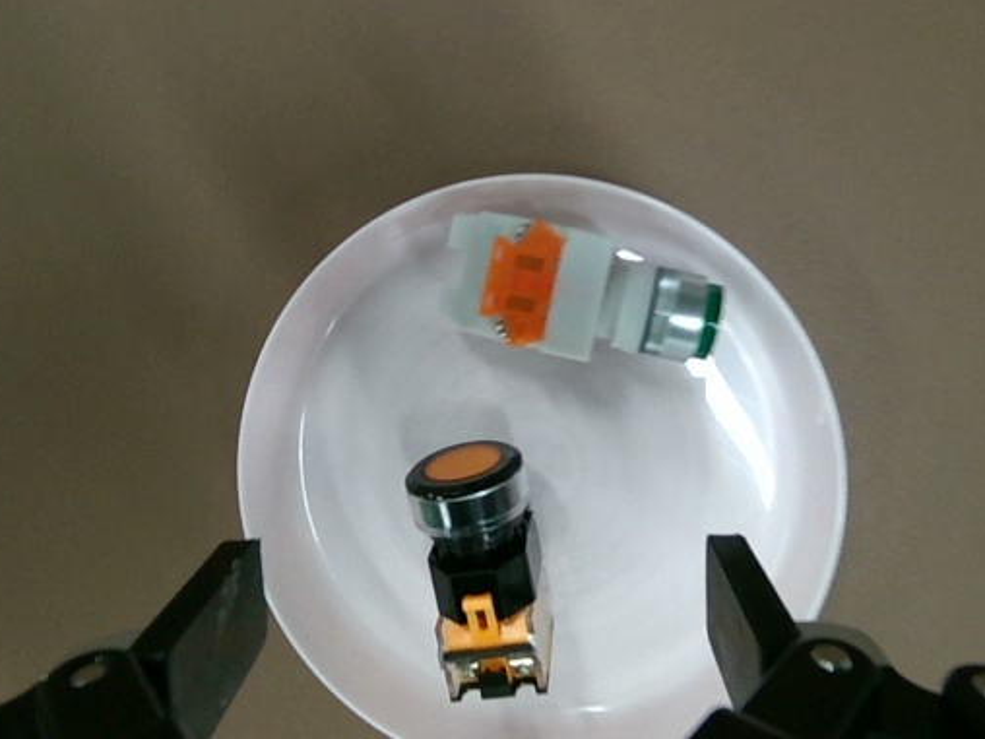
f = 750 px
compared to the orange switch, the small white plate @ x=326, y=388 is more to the left in this shot.
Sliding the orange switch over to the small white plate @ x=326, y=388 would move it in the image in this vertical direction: up.
